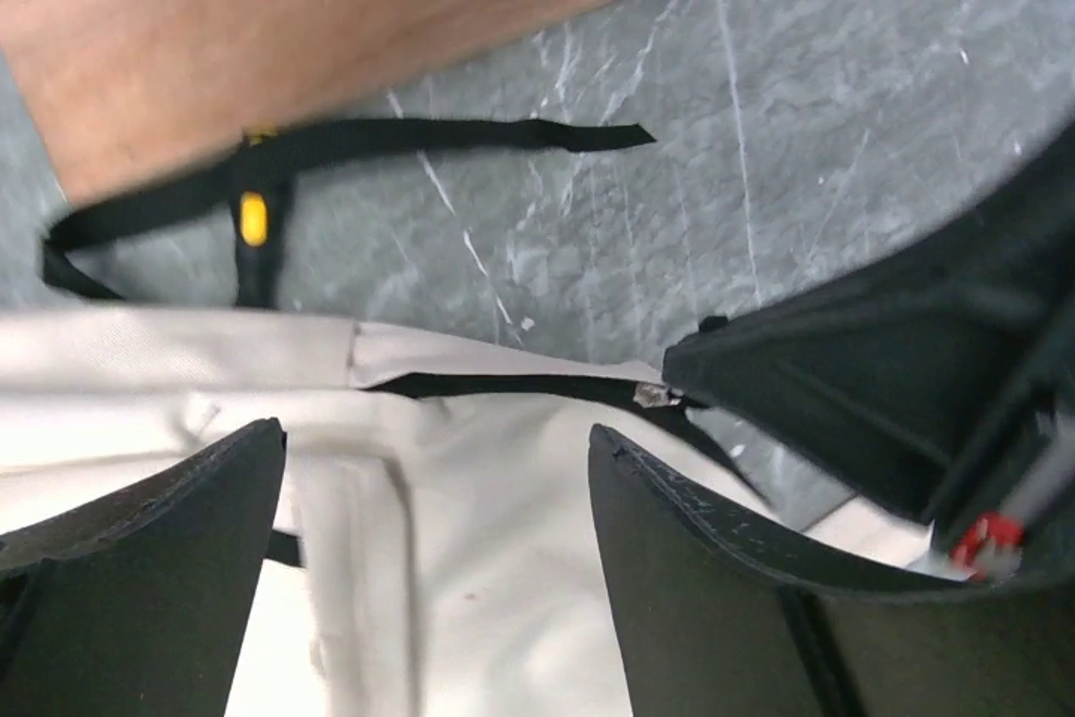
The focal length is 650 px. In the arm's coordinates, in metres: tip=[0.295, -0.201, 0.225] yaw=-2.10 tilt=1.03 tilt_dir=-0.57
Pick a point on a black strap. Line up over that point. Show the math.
Black strap: at (245, 179)
Spot straight below the gripper: (425, 443)
Offset right in the picture ≈ -0.094 m
Offset up in the picture ≈ 0.134 m
Picture right, in the arm's axes = (cos(yaw), sin(yaw)) = (cos(-2.10), sin(-2.10)) = (-0.505, -0.863)
Picture up, in the arm's axes = (-sin(yaw), cos(yaw)) = (0.863, -0.505)
Move = offset right · picture right + offset up · picture up = -0.094 · (-0.505, -0.863) + 0.134 · (0.863, -0.505) = (0.163, 0.013) m
New position = tip + move = (0.295, -0.201) + (0.163, 0.013) = (0.458, -0.188) m
Length of the move = √(0.163² + 0.013²) = 0.164 m
Already lined up (within 0.02 m)? 0.164 ≥ 0.02, so no
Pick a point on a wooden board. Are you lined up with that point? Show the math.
Wooden board: at (148, 75)
Spot straight below the gripper: (425, 443)
Offset right in the picture ≈ -0.151 m
Offset up in the picture ≈ 0.194 m
Picture right, in the arm's axes = (cos(yaw), sin(yaw)) = (cos(-2.10), sin(-2.10)) = (-0.505, -0.863)
Picture up, in the arm's axes = (-sin(yaw), cos(yaw)) = (0.863, -0.505)
Move = offset right · picture right + offset up · picture up = -0.151 · (-0.505, -0.863) + 0.194 · (0.863, -0.505) = (0.244, 0.032) m
New position = tip + move = (0.295, -0.201) + (0.244, 0.032) = (0.539, -0.169) m
Length of the move = √(0.244² + 0.032²) = 0.246 m
Lined up (within 0.02 m)? 0.246 ≥ 0.02, so no
